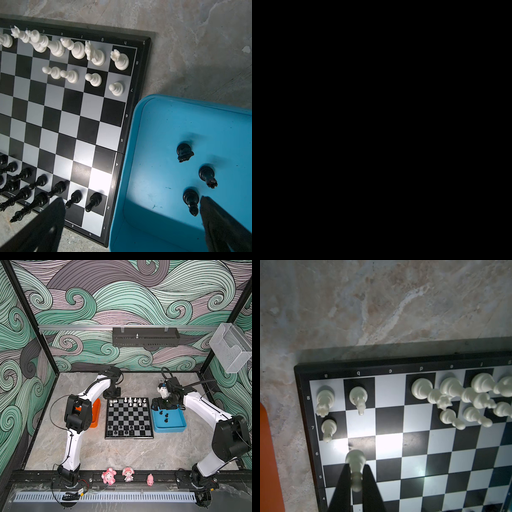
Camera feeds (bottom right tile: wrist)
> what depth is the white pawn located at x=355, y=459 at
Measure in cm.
About 9.8cm.
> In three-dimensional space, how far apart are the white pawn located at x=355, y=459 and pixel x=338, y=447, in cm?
About 6.4cm.
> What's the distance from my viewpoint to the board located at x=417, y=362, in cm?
About 15.1cm.
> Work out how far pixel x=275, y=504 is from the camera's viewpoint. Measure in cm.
About 14.3cm.
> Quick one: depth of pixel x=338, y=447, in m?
About 0.152m.
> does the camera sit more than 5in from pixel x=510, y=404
Yes.
